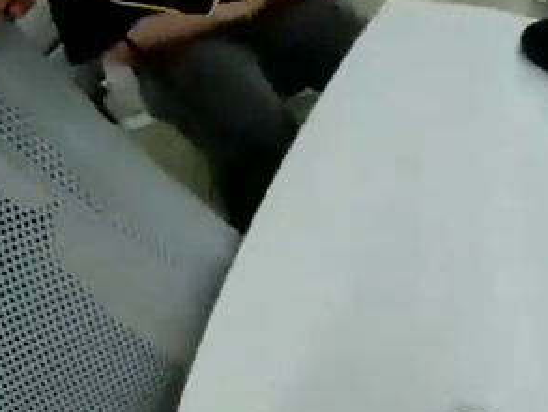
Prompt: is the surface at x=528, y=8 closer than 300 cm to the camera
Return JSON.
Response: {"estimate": true}

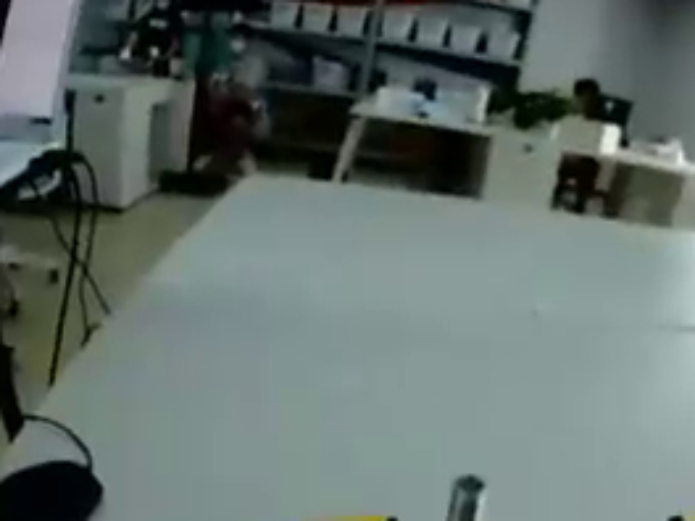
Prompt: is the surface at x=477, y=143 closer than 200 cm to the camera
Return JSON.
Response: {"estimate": false}

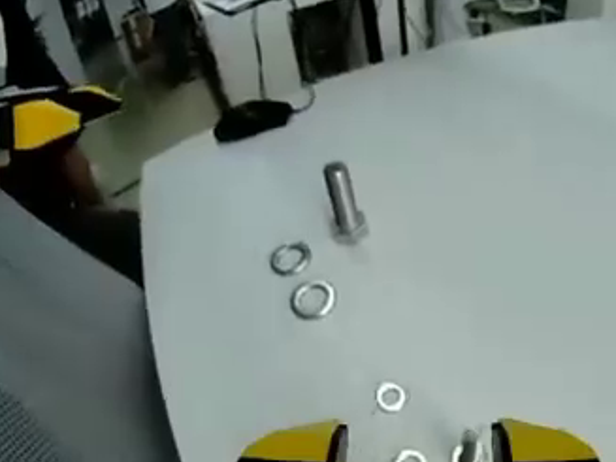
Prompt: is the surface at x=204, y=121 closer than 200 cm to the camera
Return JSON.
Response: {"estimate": false}

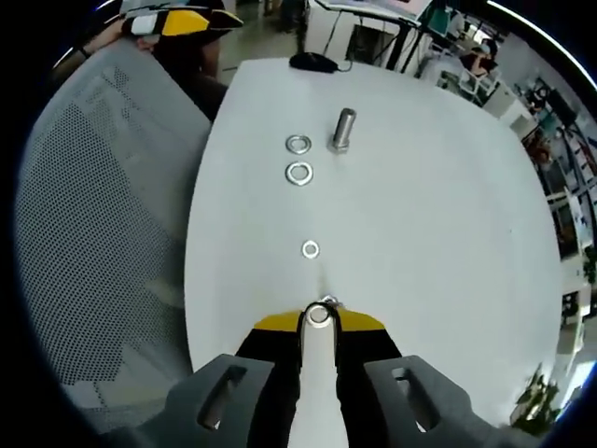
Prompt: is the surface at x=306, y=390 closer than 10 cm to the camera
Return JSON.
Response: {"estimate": false}

